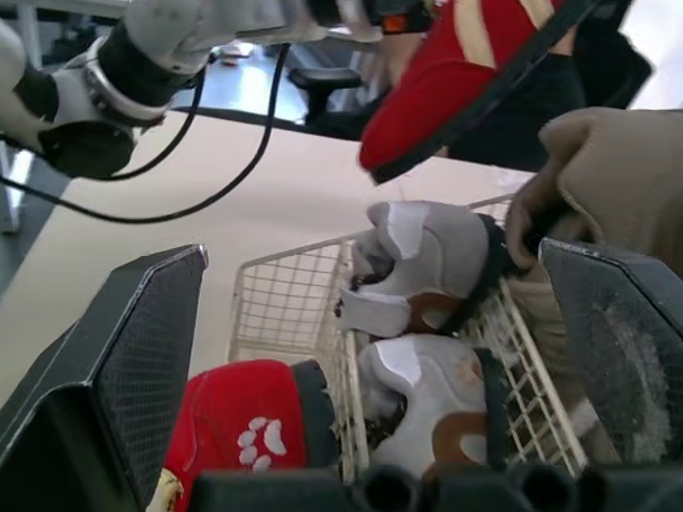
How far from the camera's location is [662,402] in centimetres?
6.8

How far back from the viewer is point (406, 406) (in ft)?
0.753

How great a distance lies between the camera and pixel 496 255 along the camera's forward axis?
261 millimetres

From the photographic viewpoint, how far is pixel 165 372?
0.080 m

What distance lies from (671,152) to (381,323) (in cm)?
14.8

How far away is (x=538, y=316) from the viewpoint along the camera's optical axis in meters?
0.236

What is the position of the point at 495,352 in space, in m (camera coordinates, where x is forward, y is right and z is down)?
(0.264, 0.079, 0.050)

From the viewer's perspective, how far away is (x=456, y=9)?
208 mm

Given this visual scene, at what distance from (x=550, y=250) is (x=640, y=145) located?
4.39 inches

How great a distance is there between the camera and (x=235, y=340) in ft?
1.333

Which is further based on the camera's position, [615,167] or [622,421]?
[615,167]

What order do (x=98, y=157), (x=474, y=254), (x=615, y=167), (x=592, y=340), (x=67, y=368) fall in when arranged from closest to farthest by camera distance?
(x=67, y=368)
(x=592, y=340)
(x=615, y=167)
(x=474, y=254)
(x=98, y=157)

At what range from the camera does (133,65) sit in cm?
31.4

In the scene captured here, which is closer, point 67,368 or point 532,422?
point 67,368

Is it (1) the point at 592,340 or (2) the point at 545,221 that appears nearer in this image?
(1) the point at 592,340

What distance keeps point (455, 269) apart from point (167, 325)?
0.644ft

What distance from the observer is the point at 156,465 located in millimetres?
76

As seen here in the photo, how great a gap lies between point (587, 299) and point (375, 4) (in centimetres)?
21.9

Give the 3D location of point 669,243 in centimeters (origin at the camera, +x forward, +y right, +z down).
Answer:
(19.1, 12.4, -0.5)

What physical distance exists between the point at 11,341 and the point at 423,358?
0.326m

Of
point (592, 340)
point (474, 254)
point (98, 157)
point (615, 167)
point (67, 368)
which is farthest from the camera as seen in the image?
point (98, 157)

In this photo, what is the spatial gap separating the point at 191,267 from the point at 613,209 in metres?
0.162

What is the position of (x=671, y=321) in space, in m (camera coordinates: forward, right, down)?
(0.067, 0.044, 0.009)
